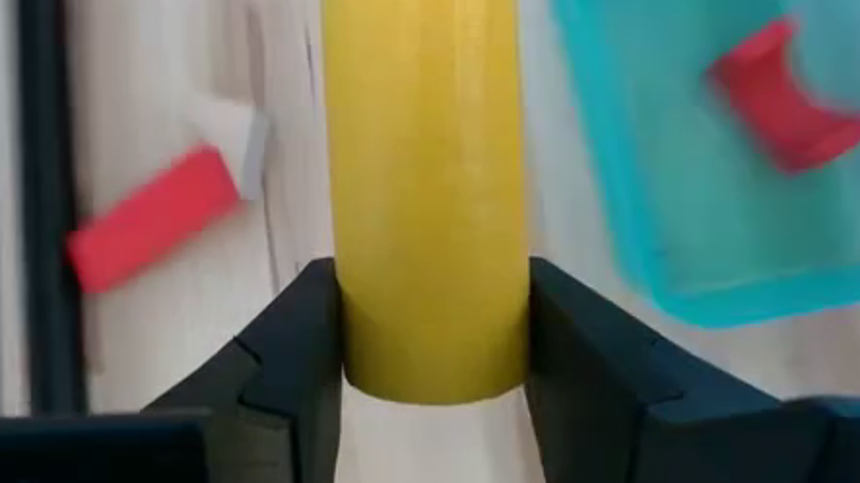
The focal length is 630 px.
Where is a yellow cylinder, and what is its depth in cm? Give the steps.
Position in the image: (420, 14)
Opposite edges: (330, 187), (522, 177)
Span in the image = √((522 − 330)² + (187 − 177)²) = 192 px
True span ≈ 2.7 cm
Depth = focal length × true span ÷ span in the image = 630 × 2.7 ÷ 192 = 8.9 cm
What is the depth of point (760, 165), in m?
0.285
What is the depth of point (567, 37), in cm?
30.5
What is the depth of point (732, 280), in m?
0.279
